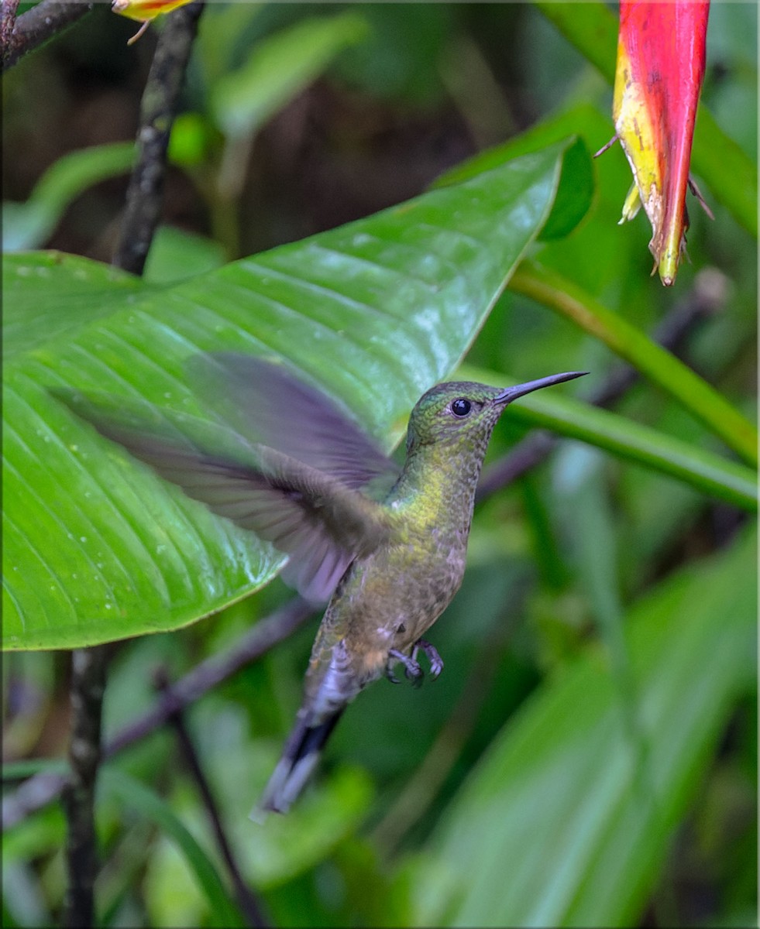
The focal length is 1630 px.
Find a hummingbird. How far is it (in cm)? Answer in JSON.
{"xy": [337, 519], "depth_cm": 33.8}
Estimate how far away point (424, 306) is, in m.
0.37
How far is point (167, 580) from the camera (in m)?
0.35
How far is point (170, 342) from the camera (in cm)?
37.6
